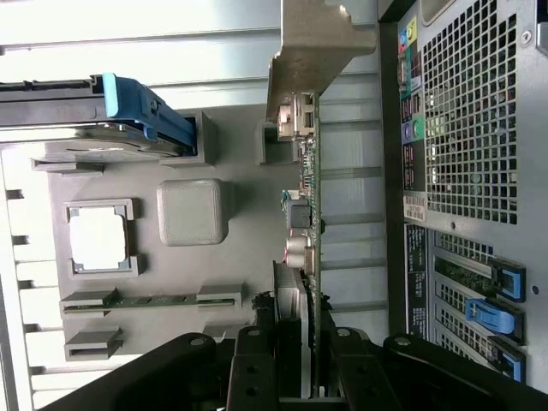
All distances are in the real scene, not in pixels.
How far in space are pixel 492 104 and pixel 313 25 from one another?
12.0 cm

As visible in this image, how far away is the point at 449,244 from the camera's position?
0.24 metres

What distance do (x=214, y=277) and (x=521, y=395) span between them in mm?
239

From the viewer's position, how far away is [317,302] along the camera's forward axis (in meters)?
0.12

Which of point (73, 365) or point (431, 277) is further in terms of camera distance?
point (73, 365)

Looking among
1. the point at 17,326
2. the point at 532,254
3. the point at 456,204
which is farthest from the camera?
the point at 17,326

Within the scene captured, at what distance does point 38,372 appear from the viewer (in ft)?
1.00

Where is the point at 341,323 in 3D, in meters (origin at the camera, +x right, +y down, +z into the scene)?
(0.060, 0.100, 0.297)

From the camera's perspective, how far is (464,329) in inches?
9.04

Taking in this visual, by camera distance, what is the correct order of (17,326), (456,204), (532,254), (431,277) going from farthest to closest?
1. (17,326)
2. (431,277)
3. (456,204)
4. (532,254)

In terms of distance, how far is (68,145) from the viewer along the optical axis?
6.42 inches

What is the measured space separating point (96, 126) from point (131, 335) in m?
0.22

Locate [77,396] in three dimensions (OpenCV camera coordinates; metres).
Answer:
(-0.044, 0.042, 0.076)

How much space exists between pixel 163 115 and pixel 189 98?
0.385 ft

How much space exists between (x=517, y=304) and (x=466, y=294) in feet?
0.25

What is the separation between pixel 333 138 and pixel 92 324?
262 millimetres

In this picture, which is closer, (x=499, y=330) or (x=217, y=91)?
(x=499, y=330)

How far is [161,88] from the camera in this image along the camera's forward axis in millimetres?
283

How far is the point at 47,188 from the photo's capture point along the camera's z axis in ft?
0.94

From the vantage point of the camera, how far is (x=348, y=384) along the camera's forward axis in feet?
0.26

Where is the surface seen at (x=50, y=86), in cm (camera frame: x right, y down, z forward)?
(-8.7, -4.9, 13.1)

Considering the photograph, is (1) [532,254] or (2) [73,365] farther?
(2) [73,365]

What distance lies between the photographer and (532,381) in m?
0.15
